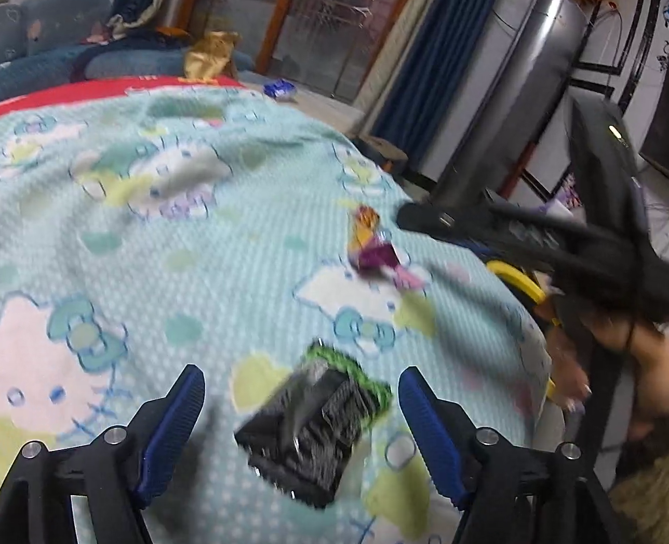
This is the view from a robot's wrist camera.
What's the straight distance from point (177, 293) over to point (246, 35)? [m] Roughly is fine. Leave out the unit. 2.7
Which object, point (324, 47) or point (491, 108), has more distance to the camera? point (324, 47)
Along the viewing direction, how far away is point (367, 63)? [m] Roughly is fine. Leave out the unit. 2.0
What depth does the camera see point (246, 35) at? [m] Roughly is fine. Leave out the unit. 1.9
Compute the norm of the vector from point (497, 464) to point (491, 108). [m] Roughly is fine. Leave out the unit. 2.0
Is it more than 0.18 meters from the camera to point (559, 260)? No.
